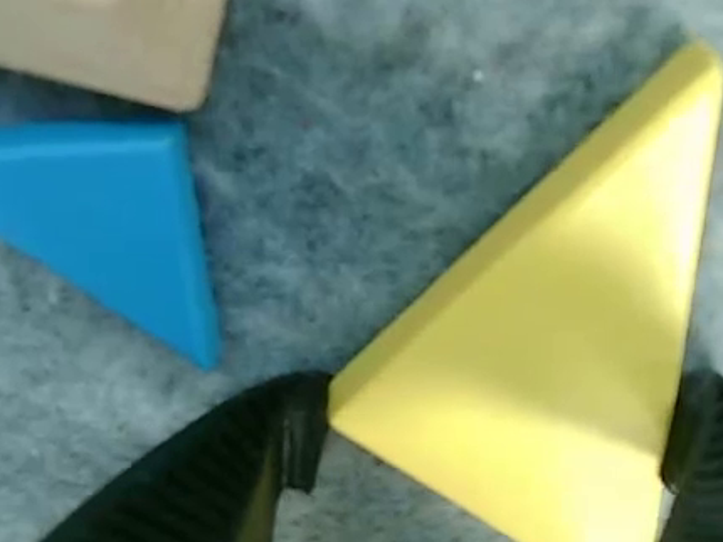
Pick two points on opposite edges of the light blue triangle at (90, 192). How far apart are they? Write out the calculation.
True span ~ 2.1 cm
Opposite edges: (45, 264), (135, 122)
Span in the image = sqrt((135 - 45)**2 + (264 - 122)**2) = 168 px
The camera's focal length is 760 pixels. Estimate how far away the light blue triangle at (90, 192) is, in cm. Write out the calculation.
Distance from the camera = focal length * true span / span in the image = 760 * 2.1 / 168 = 9.5 cm
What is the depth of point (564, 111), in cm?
9.2
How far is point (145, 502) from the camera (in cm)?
8.7
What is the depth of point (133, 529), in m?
0.08
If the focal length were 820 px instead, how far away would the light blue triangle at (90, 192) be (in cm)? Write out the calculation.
Distance from the camera = focal length * true span / span in the image = 820 * 2.1 / 168 = 10.2 cm
